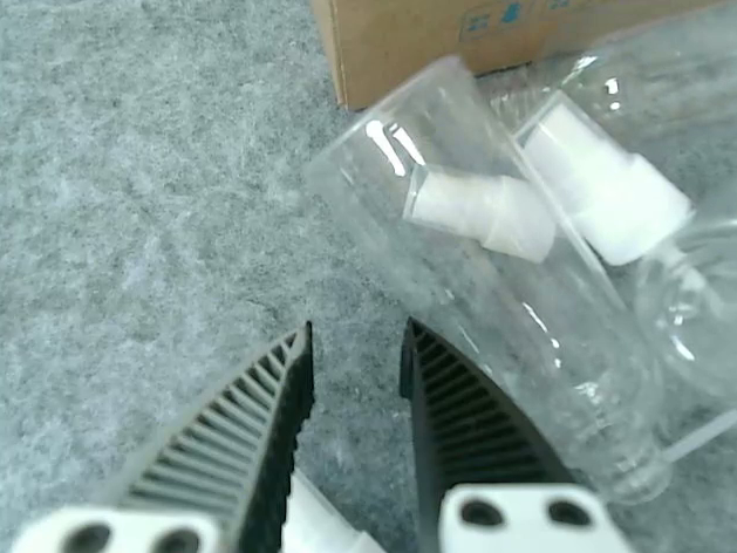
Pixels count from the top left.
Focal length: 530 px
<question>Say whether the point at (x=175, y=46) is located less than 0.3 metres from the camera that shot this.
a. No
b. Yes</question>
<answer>b.</answer>
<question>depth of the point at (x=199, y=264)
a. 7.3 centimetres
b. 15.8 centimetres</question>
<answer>b.</answer>
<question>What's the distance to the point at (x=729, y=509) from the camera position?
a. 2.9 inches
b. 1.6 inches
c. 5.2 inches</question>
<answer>c.</answer>
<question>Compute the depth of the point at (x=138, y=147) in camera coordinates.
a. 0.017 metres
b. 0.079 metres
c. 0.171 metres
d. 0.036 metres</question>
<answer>c.</answer>
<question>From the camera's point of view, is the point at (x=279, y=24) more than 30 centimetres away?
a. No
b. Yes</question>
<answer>a.</answer>
